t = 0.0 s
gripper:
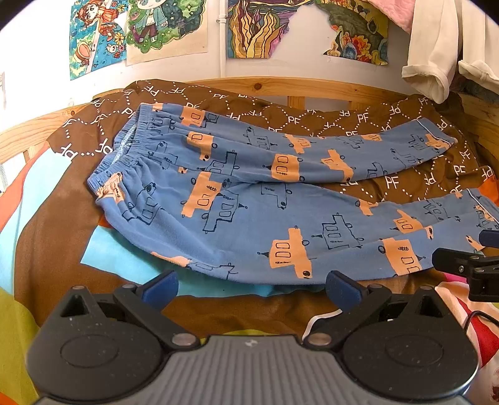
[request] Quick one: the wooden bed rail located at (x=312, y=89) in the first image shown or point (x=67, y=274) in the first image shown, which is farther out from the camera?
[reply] wooden bed rail located at (x=312, y=89) in the first image shown
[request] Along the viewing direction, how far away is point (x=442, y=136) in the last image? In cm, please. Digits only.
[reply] 37.0
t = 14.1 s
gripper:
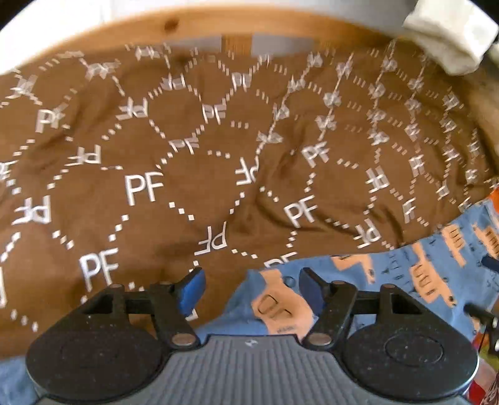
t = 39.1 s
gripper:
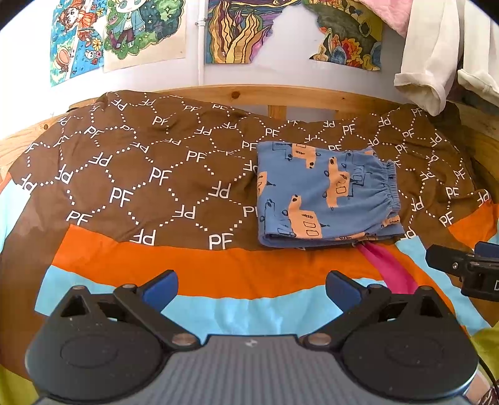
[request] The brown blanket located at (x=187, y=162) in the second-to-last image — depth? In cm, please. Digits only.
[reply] 18.8
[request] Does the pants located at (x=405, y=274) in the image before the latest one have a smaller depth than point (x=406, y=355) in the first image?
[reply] no
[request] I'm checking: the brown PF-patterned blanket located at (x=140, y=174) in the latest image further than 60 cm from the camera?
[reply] no
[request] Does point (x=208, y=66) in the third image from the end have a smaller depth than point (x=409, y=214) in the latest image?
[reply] no
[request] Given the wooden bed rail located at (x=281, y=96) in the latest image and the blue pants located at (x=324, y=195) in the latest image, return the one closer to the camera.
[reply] blue pants
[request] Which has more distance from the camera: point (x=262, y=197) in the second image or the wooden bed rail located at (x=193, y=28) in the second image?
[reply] wooden bed rail located at (x=193, y=28) in the second image
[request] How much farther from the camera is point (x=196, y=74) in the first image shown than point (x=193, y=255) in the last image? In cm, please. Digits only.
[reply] 29.7
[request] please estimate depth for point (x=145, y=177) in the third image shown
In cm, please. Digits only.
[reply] 31.5
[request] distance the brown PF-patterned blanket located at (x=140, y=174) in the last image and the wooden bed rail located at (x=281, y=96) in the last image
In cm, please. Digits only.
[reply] 39.7
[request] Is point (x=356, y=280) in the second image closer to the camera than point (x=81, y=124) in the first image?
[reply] yes
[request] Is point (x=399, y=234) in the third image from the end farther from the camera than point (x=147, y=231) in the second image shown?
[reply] yes
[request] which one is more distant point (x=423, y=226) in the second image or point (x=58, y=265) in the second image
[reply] point (x=423, y=226) in the second image
